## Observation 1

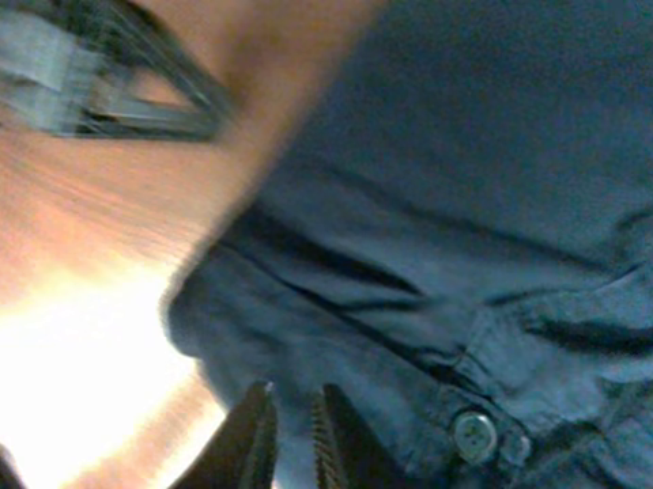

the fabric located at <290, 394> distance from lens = 10.5 in.
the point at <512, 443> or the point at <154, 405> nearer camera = The point at <512, 443>.
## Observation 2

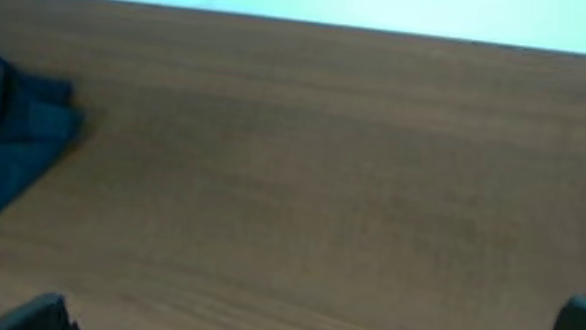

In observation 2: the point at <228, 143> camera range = 25.1 in.
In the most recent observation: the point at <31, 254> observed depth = 23.5 in.
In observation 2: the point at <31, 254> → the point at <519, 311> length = 20.2 in.
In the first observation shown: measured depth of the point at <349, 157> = 9.4 in.
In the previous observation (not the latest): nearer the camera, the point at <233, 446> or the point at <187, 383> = The point at <233, 446>.
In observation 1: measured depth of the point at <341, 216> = 9.7 in.
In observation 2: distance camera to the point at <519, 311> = 19.2 in.
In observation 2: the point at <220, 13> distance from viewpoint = 29.8 in.
